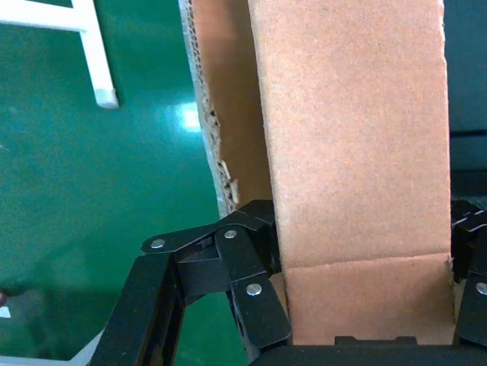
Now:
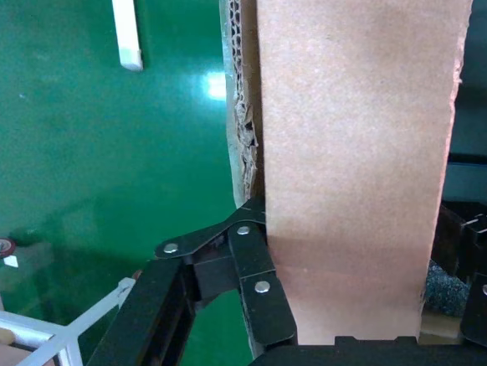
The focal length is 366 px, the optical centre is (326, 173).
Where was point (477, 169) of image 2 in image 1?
hidden
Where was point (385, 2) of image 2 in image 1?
moved
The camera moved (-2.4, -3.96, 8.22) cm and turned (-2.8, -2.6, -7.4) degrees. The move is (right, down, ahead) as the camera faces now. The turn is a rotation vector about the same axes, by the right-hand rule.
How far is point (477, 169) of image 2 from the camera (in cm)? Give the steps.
In image 1: hidden, so can't triangulate
Depth by eye ≈ 36.9 cm
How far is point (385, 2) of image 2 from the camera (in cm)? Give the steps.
In image 1: it moved, so can't triangulate
Depth by eye ≈ 10.0 cm
